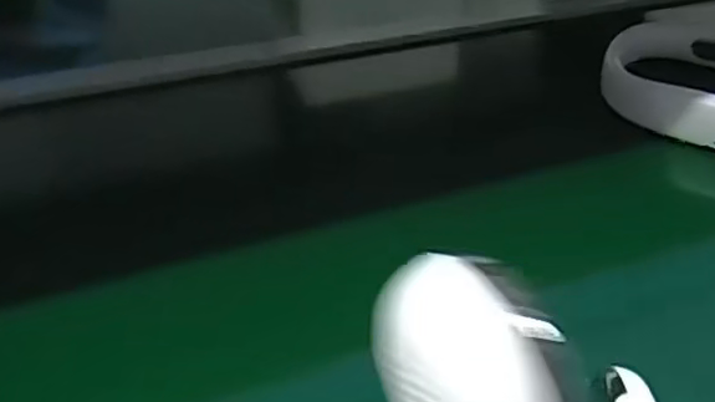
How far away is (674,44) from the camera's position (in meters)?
0.782

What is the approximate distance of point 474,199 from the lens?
68.9 centimetres

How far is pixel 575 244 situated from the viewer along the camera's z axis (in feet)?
2.147

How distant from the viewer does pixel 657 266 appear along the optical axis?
62.6 centimetres

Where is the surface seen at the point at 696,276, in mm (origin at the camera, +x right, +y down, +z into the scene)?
(287, 64, 606)

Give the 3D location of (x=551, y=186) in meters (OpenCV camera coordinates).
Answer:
(0.190, -0.015, 0.710)

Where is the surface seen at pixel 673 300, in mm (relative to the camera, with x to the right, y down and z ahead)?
(268, 85, 612)

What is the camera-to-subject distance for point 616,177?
716 millimetres

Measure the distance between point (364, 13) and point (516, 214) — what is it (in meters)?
1.172

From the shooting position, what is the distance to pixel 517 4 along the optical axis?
1.815 metres

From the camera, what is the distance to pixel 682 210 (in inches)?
26.04

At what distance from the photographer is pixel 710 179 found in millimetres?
683

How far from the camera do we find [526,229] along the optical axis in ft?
2.199
